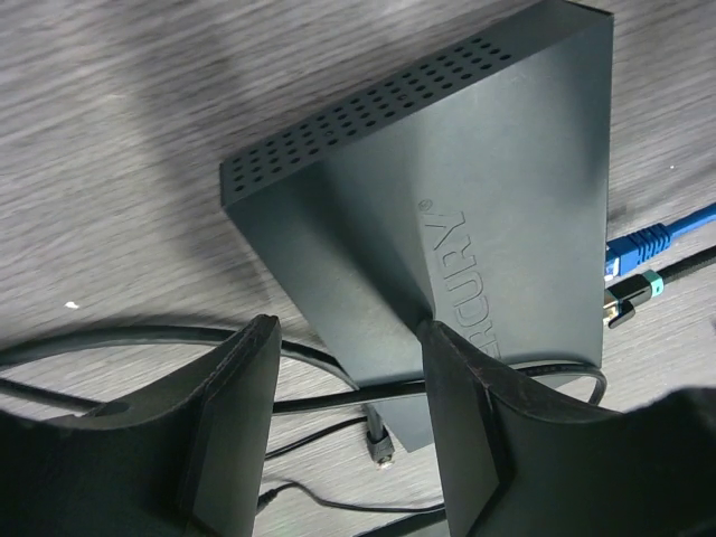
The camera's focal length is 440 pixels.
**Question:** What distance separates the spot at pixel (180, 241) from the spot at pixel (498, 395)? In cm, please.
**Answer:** 10.2 centimeters

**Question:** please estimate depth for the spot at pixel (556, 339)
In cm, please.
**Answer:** 17.6 centimeters

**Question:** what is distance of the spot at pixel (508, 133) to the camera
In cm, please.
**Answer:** 10.8 centimeters

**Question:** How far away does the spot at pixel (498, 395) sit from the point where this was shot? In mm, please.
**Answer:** 81 millimeters

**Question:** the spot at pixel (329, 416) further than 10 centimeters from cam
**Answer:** yes

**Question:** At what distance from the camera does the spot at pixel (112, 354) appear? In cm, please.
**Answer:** 15.7 centimeters

